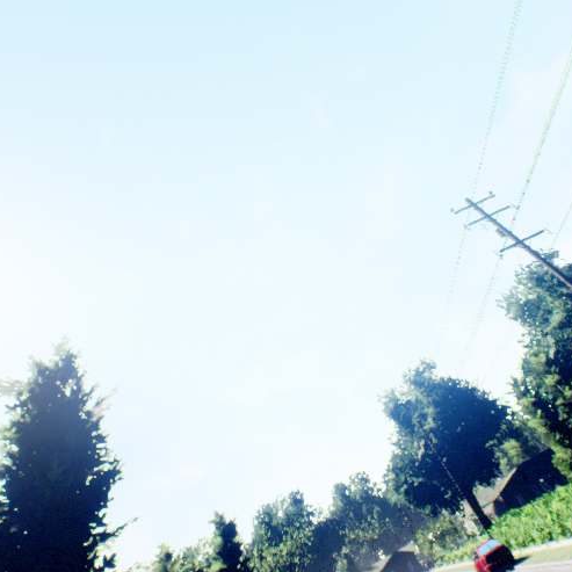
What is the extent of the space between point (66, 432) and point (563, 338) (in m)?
64.1

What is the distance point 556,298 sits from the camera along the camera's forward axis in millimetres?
52954

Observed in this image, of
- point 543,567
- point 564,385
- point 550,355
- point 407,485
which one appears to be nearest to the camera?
point 543,567

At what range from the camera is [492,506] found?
241 ft

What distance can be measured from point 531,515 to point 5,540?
30.6m

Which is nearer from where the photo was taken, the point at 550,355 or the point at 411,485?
the point at 550,355

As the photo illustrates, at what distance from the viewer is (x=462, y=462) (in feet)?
165

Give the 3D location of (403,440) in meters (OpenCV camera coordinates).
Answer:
(18.98, 24.51, 61.88)

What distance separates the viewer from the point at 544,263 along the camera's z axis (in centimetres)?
1329

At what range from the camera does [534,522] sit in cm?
2590

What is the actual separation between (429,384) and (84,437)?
55.4m

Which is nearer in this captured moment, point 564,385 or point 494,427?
point 564,385

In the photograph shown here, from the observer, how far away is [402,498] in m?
57.1

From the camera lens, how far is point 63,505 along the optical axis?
327 inches

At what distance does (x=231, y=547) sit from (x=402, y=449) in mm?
29991

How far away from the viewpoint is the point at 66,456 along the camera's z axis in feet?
29.5

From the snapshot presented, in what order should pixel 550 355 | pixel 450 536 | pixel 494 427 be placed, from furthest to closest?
pixel 450 536 → pixel 494 427 → pixel 550 355

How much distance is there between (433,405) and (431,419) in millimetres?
2717

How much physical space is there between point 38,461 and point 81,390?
7.80ft

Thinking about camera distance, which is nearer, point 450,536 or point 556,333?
point 556,333

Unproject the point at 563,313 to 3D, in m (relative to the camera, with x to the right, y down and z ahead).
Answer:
(38.97, 3.63, 52.02)

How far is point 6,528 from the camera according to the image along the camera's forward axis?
24.8ft

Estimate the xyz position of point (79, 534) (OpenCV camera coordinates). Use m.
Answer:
(-4.29, 5.11, 8.25)
